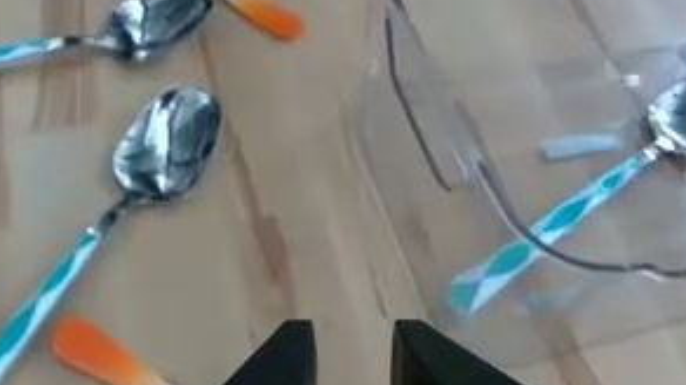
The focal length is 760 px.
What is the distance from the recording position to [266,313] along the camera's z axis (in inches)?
12.24

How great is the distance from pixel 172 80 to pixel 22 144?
77mm

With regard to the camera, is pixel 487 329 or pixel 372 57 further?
pixel 372 57

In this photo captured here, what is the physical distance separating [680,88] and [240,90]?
21.9cm

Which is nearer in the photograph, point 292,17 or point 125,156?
point 125,156

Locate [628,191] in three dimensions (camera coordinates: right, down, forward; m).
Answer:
(0.135, 0.000, 0.374)

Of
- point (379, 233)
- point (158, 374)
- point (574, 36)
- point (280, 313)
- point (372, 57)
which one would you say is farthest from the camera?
point (574, 36)

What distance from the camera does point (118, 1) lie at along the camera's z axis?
0.394m

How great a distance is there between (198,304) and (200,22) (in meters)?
0.157

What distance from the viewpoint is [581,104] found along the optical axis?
40.1 cm

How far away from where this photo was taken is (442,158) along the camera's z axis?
369 millimetres

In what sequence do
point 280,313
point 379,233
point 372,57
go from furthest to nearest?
point 372,57
point 379,233
point 280,313

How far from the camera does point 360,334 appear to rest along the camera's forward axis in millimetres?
313

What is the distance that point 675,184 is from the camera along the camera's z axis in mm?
381

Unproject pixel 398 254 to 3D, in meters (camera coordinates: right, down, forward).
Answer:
(0.023, 0.027, 0.336)

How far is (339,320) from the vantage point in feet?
1.032

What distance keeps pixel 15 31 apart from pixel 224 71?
0.106 meters

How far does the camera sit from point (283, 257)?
1.072 feet

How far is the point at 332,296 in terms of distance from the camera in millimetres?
320

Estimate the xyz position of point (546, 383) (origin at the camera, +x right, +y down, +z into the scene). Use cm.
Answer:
(8.2, 7.8, 31.3)

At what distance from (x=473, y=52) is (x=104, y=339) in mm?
239

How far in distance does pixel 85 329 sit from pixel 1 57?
0.481ft
